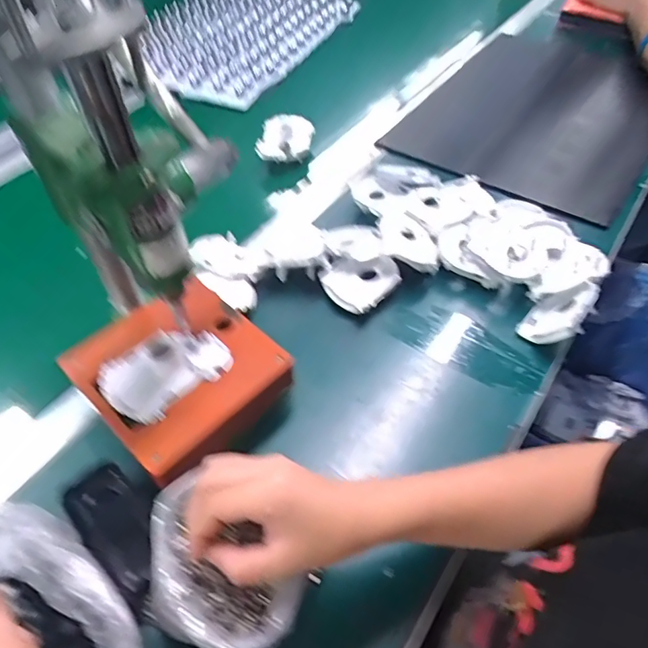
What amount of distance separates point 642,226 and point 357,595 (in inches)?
35.09

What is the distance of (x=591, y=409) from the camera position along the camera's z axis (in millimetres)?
886

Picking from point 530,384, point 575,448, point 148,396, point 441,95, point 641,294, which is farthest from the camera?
point 441,95

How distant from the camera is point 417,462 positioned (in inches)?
18.21

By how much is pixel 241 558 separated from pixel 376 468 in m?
0.189

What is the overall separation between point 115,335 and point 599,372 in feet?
2.627

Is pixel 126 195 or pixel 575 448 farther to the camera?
pixel 575 448

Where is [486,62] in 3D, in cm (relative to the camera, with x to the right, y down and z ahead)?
(23.7, -38.3, 74.3)

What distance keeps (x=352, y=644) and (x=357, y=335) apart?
0.933ft

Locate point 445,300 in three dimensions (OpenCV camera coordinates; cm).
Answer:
(14.0, -2.7, 58.5)

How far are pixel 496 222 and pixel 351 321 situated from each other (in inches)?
8.18

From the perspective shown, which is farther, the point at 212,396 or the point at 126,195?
the point at 212,396

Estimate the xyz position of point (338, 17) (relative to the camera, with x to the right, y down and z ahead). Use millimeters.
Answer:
(29, -622, 1033)

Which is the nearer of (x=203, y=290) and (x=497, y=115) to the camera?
(x=203, y=290)

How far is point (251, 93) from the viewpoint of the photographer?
2.840ft

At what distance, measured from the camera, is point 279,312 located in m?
0.560

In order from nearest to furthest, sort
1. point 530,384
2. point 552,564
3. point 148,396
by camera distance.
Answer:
1. point 552,564
2. point 148,396
3. point 530,384

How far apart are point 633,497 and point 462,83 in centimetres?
70.4

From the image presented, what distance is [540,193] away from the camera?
3.207ft

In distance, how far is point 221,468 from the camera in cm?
32.5

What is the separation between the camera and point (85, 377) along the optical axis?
1.444ft

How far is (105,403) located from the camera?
16.90 inches

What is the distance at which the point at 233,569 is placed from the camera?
298 millimetres
